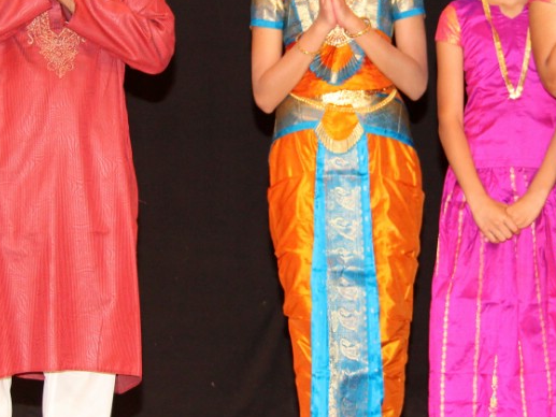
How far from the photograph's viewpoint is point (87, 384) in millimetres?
3340

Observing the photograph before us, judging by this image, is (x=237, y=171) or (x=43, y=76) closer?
(x=43, y=76)

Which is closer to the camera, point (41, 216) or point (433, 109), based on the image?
point (41, 216)

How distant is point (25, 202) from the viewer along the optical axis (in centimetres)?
329

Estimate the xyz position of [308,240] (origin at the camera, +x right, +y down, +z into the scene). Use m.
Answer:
(0.09, 0.09, 3.70)

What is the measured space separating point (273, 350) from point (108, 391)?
5.71 ft

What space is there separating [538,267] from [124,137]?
45.2 inches

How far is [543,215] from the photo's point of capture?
137 inches

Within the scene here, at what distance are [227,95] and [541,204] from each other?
6.15ft

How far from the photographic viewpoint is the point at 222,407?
504cm

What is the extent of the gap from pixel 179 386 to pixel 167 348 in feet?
0.50

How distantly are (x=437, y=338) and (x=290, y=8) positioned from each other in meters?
1.04

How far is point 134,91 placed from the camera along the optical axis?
16.4 feet

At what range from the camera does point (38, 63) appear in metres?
3.33

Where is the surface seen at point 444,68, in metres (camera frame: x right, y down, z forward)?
(0.47, -0.39, 3.61)

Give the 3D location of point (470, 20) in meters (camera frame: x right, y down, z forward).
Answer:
(0.54, -0.52, 3.59)

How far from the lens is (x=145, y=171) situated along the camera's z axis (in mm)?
4984

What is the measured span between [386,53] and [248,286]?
1.69 meters

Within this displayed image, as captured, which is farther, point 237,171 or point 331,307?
point 237,171

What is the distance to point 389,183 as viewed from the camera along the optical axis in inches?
145

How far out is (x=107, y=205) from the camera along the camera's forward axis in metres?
3.33
